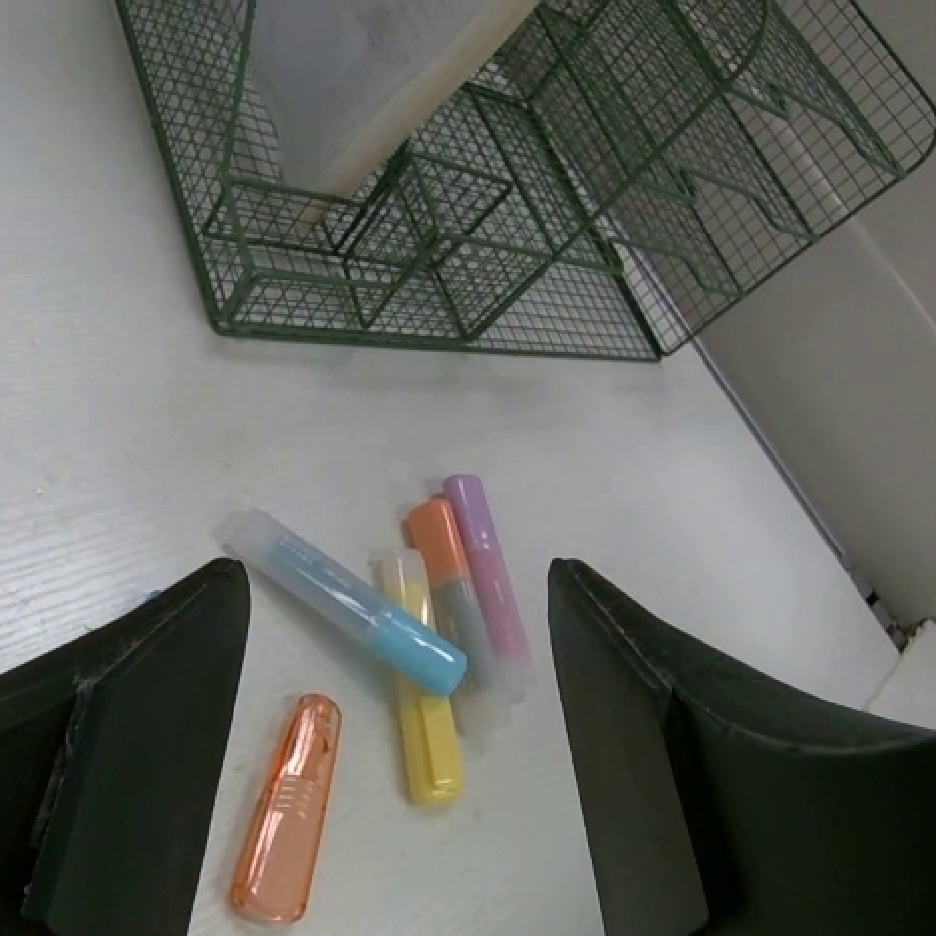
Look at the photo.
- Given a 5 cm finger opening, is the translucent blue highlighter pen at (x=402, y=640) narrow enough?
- Yes
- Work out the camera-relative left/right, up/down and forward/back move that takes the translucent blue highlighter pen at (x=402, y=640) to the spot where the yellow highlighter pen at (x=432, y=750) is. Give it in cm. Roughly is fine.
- Right 1 cm; down 5 cm; back 0 cm
